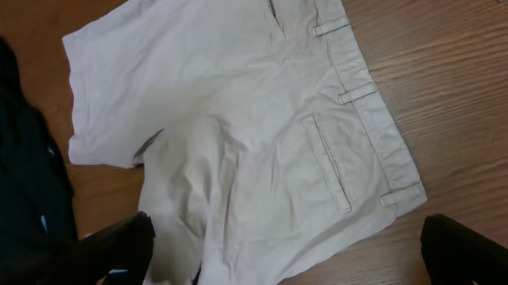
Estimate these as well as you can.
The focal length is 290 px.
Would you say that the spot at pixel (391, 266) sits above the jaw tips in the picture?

No.

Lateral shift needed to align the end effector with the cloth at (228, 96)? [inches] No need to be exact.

The side offset from the fingertips to the cloth at (228, 96) works out to 4 in left.

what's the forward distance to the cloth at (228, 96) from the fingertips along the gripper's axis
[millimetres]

Looking down the gripper's axis, the fingertips are behind the cloth at (228, 96) by 370 mm.

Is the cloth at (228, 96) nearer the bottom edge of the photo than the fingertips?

No.

